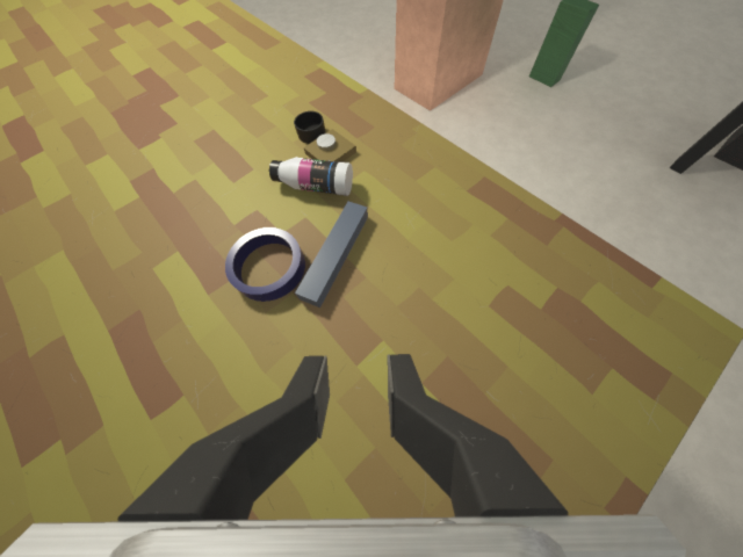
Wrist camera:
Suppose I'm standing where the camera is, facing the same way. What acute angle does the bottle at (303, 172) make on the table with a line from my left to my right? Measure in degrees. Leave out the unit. 11
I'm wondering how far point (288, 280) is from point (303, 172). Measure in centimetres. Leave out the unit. 15.9
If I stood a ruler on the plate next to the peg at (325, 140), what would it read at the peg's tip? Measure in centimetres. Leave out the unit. 0.7
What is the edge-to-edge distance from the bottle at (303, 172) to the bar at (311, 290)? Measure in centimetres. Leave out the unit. 1.7
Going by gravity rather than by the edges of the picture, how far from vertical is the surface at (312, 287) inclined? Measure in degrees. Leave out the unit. 90
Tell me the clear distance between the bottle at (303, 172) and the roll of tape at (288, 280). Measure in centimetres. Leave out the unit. 7.7
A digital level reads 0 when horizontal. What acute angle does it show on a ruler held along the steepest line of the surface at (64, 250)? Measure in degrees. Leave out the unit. 0
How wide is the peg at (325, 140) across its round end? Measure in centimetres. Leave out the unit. 2.9
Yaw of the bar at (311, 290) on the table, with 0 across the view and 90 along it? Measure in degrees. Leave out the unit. 67
